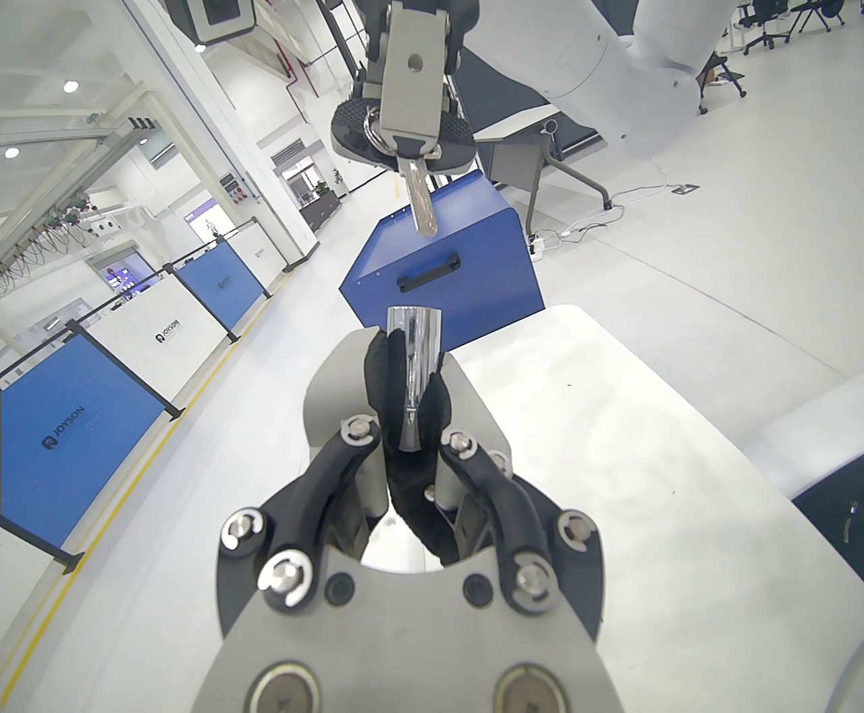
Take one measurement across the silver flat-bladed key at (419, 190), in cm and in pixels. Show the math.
Physical span: about 2.9 cm
Edge pixels: (410, 159), (432, 235)
Apparent span = sqrt((432 - 410)^2 + (235 - 159)^2) = 79 px
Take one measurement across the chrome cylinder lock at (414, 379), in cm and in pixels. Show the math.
Physical span: about 5.0 cm
Edge pixels: (414, 306), (414, 451)
Apparent span = 451 - 306 = 145 px
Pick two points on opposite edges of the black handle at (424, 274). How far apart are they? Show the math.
Physical span: about 13.9 cm
Edge pixels: (398, 286), (459, 260)
Apparent span = sqrt((459 - 398)^2 + (286 - 260)^2) = 66 px
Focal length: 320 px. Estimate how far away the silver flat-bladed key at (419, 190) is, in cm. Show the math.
Depth = focal length * physical span / apparent span = 320 * 2.9 / 79 = 11.7 cm
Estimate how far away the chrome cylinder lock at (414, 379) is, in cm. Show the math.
Depth = focal length * physical span / apparent span = 320 * 5.0 / 145 = 11.0 cm
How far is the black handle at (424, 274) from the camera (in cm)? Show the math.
Depth = focal length * physical span / apparent span = 320 * 13.9 / 66 = 67.4 cm
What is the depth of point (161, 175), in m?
5.31
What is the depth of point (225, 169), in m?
4.96
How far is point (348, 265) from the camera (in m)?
4.27
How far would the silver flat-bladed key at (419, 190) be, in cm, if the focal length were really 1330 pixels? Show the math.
Depth = focal length * physical span / apparent span = 1330 * 2.9 / 79 = 48.8 cm
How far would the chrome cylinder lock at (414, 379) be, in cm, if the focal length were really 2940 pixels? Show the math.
Depth = focal length * physical span / apparent span = 2940 * 5.0 / 145 = 101.4 cm
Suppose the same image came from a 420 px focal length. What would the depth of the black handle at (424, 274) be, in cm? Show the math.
Depth = focal length * physical span / apparent span = 420 * 13.9 / 66 = 88.5 cm
